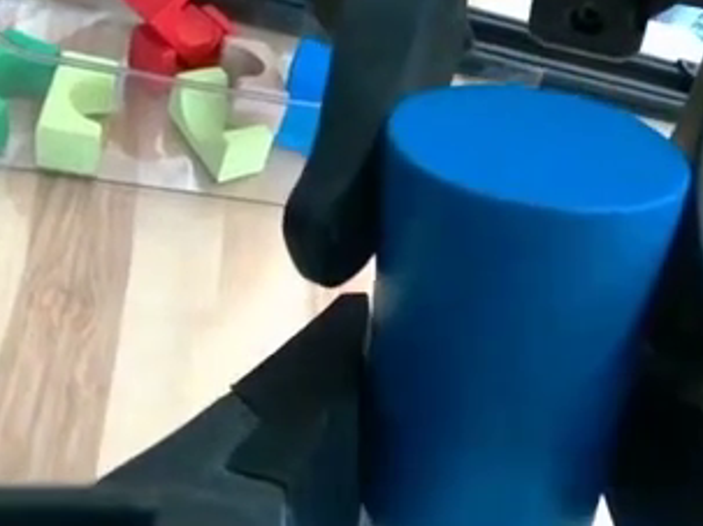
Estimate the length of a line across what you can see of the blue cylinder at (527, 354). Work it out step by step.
Physical span ≈ 2.8 cm
Opposite edges: (370, 343), (633, 363)
Span in pixels = √((633 - 370)² + (363 - 343)²) = 264 px
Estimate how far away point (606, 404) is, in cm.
8.0
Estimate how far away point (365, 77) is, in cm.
8.6
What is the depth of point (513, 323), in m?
0.072
